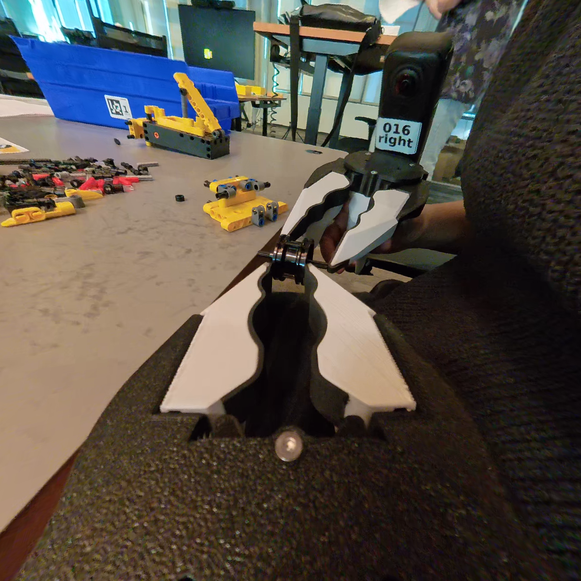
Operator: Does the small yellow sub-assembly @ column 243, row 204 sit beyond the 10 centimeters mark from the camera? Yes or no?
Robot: Yes.
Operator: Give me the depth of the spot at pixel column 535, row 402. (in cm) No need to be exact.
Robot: Close to 9 centimeters.
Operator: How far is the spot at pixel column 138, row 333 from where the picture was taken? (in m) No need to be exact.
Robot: It's 0.10 meters away.
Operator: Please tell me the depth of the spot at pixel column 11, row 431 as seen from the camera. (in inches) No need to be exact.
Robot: Maybe 3 inches.
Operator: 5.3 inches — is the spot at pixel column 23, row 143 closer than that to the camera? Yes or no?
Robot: No.
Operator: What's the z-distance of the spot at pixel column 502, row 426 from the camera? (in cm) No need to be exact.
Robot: Maybe 10 centimeters.
